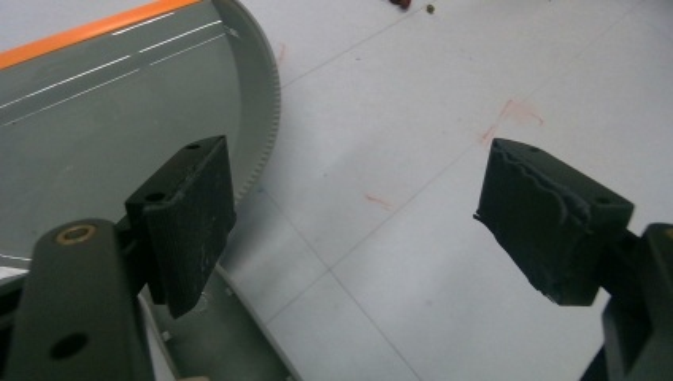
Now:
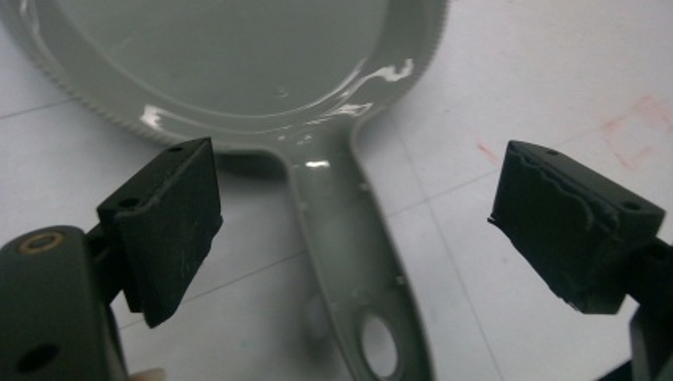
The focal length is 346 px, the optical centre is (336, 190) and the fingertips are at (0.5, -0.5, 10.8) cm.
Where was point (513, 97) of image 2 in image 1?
[387, 141]
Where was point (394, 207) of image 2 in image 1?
[297, 288]
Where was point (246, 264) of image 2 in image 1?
out of view
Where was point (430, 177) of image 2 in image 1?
[327, 244]
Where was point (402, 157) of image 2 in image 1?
[293, 235]
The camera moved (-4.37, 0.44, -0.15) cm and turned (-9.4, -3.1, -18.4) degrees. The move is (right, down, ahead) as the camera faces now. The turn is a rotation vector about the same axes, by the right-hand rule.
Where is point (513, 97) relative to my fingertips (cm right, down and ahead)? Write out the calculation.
Match in image 1: (387, 141)
Lens distortion: small
Corrected for the turn = (387, 141) rotated by (9.4, 3.1, 18.4) degrees = (431, 104)
Shift in x = 431 - 513 = -82 px
Pixels from centre = 431 - 336 = 95 px
Depth = (focal length * move right - pixels from centre * move ahead) / shift = (346 * (-4.37) - 95 * (-0.15)) / (-82) = (-1512.02 - (-14.25)) / (-82) = -1497.77 / (-82) = 18.3 cm
Right of the camera = (x - centre x) * depth / focal length = (513 - 336) * 18.3 / 346 = 9.4 cm
Down from the camera = (y - centre y) * depth / focal length = (97 - 190) * 18.3 / 346 = -4.9 cm
Offset = (right, down, depth) - fingertips = (9.4, -4.9, 18.3) - (0.5, -0.5, 10.8) = (8.9, -4.4, 7.5) cm
Would closing now pinch that exact spot? no
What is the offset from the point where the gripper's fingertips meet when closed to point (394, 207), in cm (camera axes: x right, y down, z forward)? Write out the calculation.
Match in image 1: (297, 288)
Lens distortion: small
Corrected for the turn = (297, 288) rotated by (9.4, 3.1, 18.4) degrees = (297, 216)
Shift in x = 297 - 394 = -97 px
Pixels from centre = 297 - 336 = -39 px
Depth = (focal length * move right - pixels from centre * move ahead) / shift = (346 * (-4.37) - (-39) * (-0.15)) / (-97) = (-1512.02 - 5.85) / (-97) = -1517.87 / (-97) = 15.6 cm
Right of the camera = (x - centre x) * depth / focal length = (394 - 336) * 15.6 / 346 = 2.6 cm
Down from the camera = (y - centre y) * depth / focal length = (207 - 190) * 15.6 / 346 = 0.8 cm
Offset = (right, down, depth) - fingertips = (2.6, 0.8, 15.6) - (0.5, -0.5, 10.8) = (2.1, 1.3, 4.8) cm
Would closing now pinch that exact spot? no
